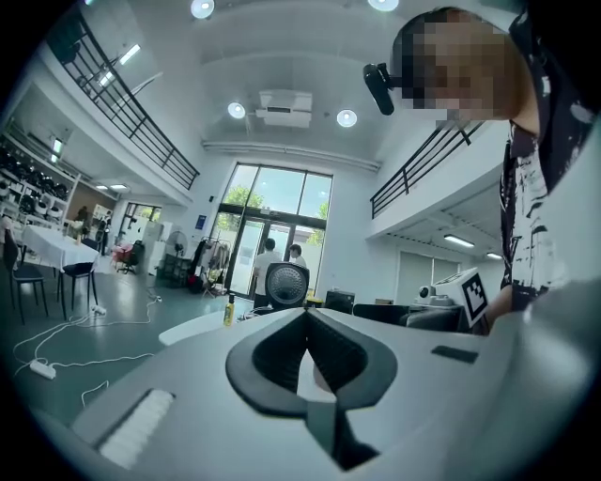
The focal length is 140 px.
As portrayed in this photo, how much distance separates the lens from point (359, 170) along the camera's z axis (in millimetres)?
4392

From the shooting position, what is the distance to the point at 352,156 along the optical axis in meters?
3.996

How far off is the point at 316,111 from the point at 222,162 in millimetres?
3661

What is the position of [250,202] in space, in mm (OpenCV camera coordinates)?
(-1676, -1174, 4394)

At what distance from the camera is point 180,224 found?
3.857 m

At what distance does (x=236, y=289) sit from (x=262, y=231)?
1.893 meters

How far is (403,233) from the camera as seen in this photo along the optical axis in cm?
350.6

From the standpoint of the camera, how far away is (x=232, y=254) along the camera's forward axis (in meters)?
3.988

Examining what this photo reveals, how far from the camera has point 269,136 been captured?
4.324 meters

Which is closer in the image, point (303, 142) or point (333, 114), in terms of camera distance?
point (333, 114)

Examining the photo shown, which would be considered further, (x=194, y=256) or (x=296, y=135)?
(x=296, y=135)

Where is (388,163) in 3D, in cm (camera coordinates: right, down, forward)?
(245.2, -211.9, 339.9)

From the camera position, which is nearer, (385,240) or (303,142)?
(385,240)

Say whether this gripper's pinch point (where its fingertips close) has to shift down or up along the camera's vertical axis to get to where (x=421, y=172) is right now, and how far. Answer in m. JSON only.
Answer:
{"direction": "up", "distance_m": 1.313}

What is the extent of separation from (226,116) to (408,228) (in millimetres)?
6856

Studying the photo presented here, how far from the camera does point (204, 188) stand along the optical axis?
4.163 m

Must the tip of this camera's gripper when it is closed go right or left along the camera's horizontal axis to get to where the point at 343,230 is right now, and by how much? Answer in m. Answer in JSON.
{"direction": "right", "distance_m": 1.171}

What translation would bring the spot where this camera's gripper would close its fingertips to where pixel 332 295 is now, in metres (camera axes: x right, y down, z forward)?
(0.653, 1.163, 2.759)

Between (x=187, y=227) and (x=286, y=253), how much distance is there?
333.4cm

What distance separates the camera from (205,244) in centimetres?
350.4

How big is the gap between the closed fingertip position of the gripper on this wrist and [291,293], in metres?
0.761

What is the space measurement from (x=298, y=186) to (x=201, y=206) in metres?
3.257

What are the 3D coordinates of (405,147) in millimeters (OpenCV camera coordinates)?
(2443, -2167, 2573)

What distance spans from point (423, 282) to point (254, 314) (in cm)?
521.1

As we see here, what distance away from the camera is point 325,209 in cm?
435.1
